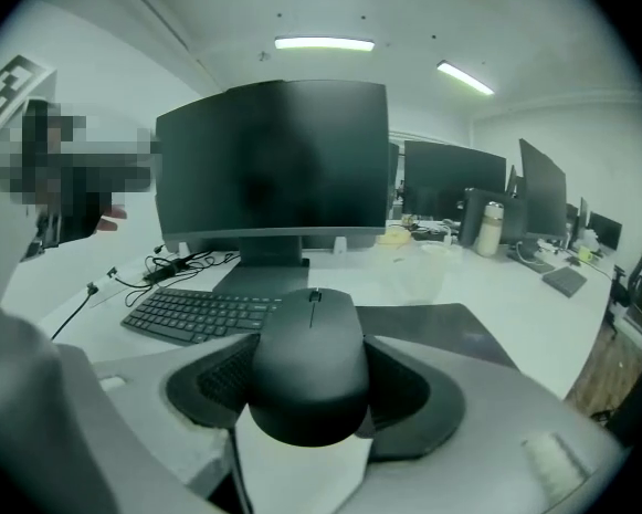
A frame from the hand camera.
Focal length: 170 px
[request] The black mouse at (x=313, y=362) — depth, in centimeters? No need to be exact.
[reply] 8 cm
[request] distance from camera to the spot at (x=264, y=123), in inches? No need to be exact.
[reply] 10 in
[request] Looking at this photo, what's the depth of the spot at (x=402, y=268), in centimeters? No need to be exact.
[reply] 45 cm
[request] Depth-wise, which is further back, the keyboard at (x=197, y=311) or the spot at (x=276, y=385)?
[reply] the keyboard at (x=197, y=311)
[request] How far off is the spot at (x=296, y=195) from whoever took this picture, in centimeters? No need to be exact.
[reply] 31 cm
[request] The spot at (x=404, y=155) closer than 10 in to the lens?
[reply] no
